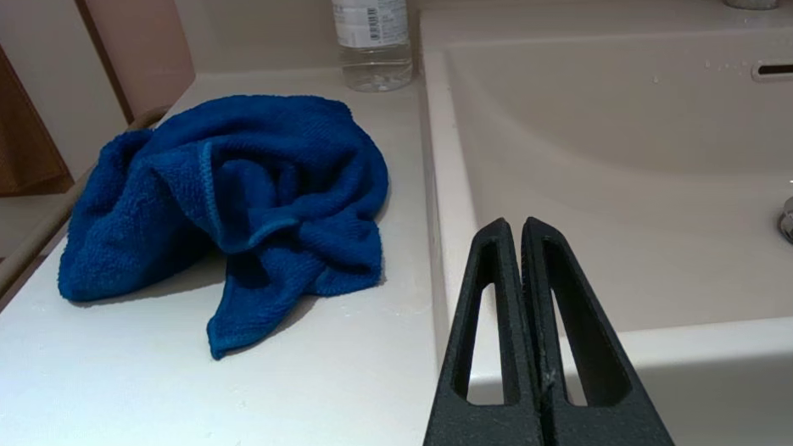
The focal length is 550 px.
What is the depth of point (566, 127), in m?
0.459
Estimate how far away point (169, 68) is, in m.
0.525
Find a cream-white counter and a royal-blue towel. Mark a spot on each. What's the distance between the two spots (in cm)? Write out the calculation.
Cream-white counter: pixel (136, 424), depth ≈ 21.1 cm
Royal-blue towel: pixel (226, 203), depth ≈ 24.3 cm
Difference in the image plane ≈ 9.1 cm
Depth difference = 24.3 - 21.1 = 3.2 cm
Straight-line distance = √(difference in the image plane² + depth difference²) = √(9.1² + 3.2²) = 9.6 cm
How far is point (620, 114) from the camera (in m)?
0.460
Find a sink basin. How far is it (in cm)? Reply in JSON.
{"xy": [653, 146], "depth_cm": 47.3}
